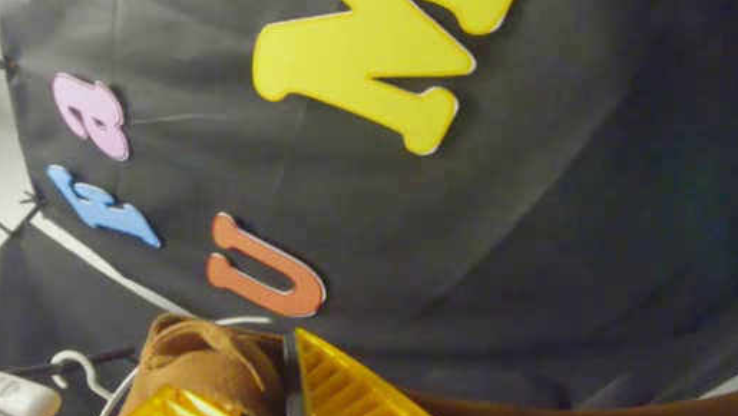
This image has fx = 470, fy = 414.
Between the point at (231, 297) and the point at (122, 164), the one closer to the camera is the point at (122, 164).
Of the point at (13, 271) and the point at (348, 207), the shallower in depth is the point at (348, 207).
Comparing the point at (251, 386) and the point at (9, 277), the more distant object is the point at (9, 277).
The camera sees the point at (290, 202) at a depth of 29.2 inches.
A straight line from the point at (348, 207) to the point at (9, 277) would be 41.9 inches long.
